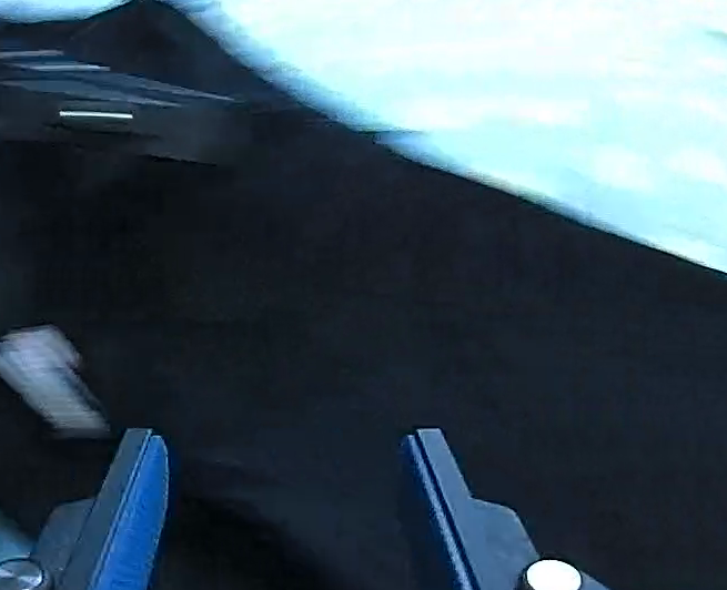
- Need depth of pixel (541,193) from the camera. Roughly is fine.
- 0.26 metres.
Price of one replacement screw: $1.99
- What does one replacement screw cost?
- It costs $1.99.
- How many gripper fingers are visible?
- Two
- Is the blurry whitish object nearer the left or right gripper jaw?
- Left
- The spot located at (493,349) or pixel (22,527): which one is farther away from the camera?
- The spot located at (493,349).
- I want to know how far pixel (403,290) is from the camera. Roughly is fine.
- 0.21 metres.
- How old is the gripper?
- The photo doesn't show the gripper's age, so I can't tell.
- Pixel (638,17) vs pixel (622,243): is the first one nearer the camera?
- No.
